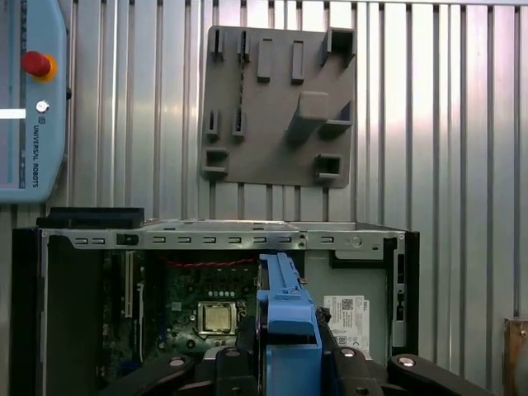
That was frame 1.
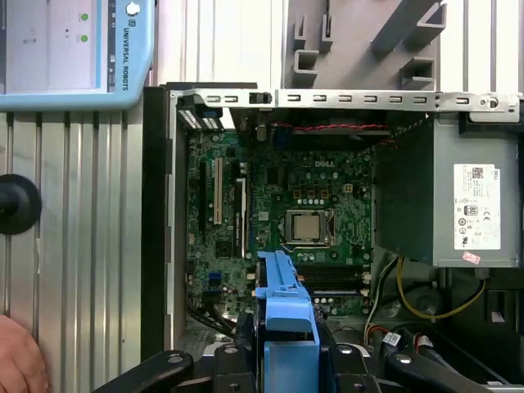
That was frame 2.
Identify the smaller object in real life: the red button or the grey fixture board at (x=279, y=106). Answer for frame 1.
The red button.
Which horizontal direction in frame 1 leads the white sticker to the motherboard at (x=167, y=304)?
Left.
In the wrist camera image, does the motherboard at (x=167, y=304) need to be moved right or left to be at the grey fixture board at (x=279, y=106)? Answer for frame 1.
Right.
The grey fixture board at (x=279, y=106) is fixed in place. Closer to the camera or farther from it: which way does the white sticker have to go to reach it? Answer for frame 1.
Farther.
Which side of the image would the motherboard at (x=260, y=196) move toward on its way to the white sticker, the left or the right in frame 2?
Right.
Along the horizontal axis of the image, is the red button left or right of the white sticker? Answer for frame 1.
Left.
